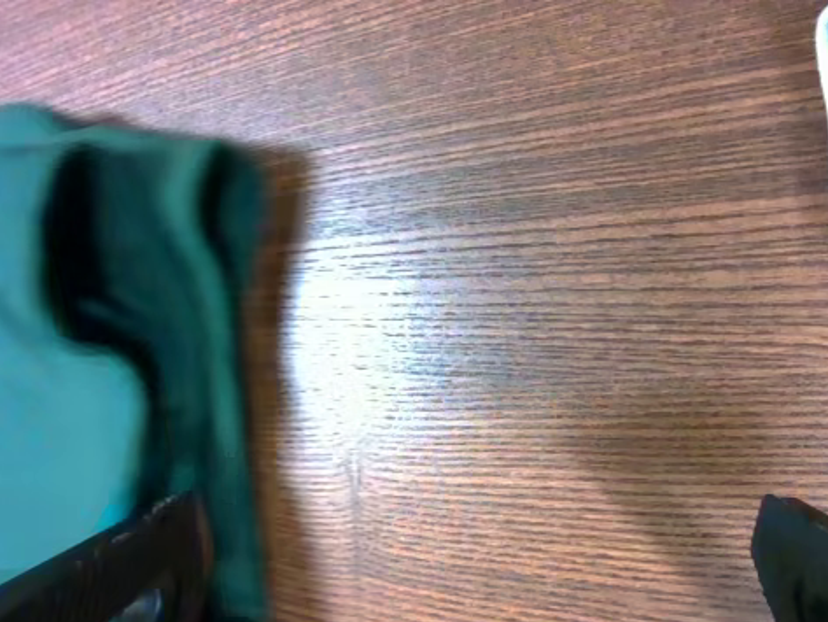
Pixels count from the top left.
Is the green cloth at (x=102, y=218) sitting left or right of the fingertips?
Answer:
Left.
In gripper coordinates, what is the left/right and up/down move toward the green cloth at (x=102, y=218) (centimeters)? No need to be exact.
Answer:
13 centimeters left, then 2 centimeters up.
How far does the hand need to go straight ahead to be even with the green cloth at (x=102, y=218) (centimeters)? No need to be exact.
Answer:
11 centimeters.
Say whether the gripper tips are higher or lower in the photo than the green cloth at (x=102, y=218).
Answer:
Lower.
